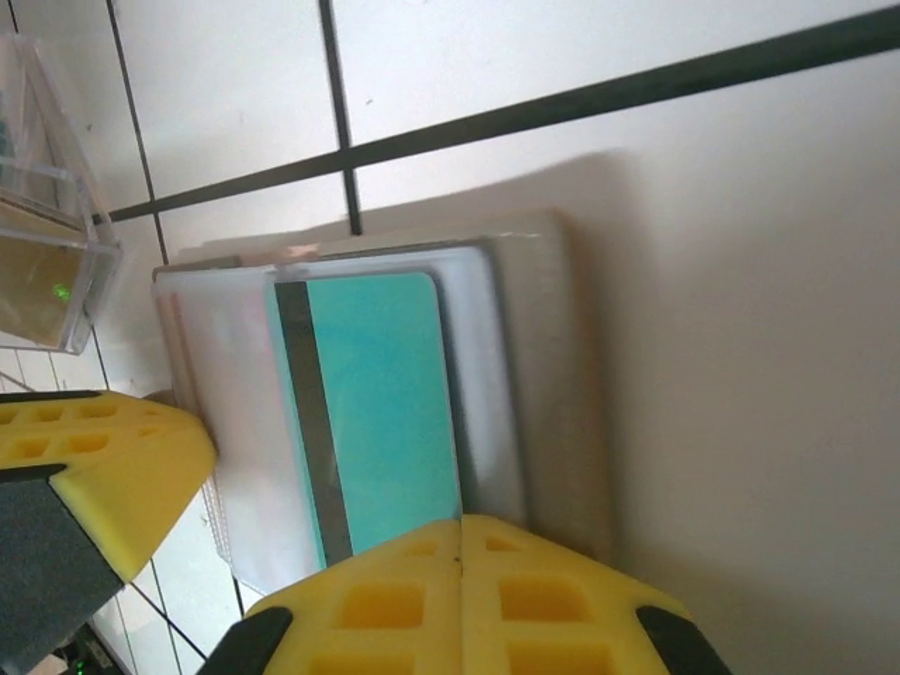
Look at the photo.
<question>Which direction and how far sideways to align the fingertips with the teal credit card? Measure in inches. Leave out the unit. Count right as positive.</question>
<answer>-0.7</answer>
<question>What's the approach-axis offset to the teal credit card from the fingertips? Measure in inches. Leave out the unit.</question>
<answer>0.9</answer>
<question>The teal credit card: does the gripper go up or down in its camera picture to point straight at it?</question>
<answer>up</answer>
